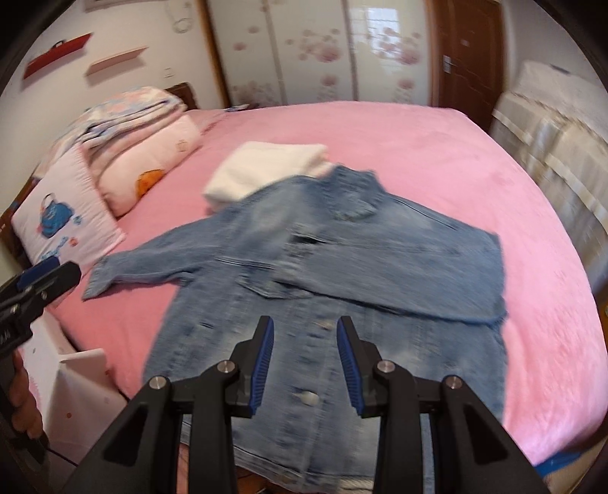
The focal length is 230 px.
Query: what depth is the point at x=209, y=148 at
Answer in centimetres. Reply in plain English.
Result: In camera coordinates, the point at x=209, y=148 has a depth of 96.3 centimetres.
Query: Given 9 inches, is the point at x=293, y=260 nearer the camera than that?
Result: No.
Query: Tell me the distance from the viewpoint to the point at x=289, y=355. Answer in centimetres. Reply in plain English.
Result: Relative to the camera, the point at x=289, y=355 sits at a depth of 29.3 centimetres.
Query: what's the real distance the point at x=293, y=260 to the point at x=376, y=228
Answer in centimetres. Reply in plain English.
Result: Going straight from the point at x=293, y=260 to the point at x=376, y=228 covers 16.2 centimetres.
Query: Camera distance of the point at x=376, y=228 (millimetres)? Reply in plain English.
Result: From where the picture was taken, the point at x=376, y=228 is about 410 millimetres away.
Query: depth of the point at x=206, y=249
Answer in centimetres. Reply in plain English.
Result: Seen from the camera, the point at x=206, y=249 lies at a depth of 44.1 centimetres.
